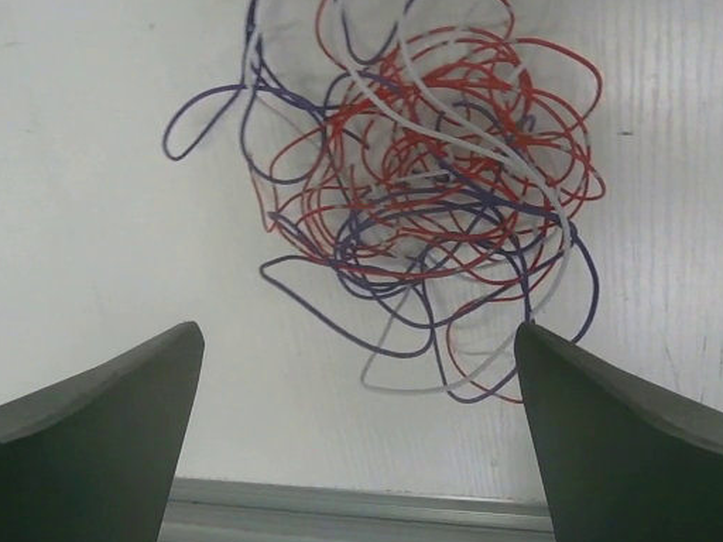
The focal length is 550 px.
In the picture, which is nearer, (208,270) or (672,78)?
(672,78)

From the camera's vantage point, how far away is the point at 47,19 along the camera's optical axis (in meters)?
0.27

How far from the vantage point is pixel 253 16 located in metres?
0.24

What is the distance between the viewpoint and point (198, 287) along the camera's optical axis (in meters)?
0.29

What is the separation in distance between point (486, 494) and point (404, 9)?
0.24 metres

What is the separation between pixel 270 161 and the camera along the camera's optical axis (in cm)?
25.9

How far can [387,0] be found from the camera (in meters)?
0.22

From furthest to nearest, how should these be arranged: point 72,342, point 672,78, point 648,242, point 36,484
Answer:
point 72,342
point 648,242
point 672,78
point 36,484

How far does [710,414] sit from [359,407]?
0.22 m

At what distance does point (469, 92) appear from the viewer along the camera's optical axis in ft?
0.73

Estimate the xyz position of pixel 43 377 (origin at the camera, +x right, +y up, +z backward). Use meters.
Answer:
(-0.208, -0.070, -0.355)

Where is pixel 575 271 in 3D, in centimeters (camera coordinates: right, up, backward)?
(9.2, 0.0, -23.6)

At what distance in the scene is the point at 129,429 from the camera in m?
0.10

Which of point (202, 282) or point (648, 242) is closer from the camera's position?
point (648, 242)

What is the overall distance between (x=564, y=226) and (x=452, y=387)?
0.10m

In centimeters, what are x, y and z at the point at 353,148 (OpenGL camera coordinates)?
(-0.3, 5.4, -24.6)

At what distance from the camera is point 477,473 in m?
0.28

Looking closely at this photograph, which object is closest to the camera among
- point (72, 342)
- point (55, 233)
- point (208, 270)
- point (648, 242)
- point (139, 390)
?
point (139, 390)

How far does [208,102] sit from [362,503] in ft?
0.76

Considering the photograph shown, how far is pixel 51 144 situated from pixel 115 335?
11.2cm

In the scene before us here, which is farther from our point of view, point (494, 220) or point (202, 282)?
point (202, 282)

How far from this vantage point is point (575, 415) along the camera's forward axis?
4.29 inches

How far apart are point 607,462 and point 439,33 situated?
0.590 feet
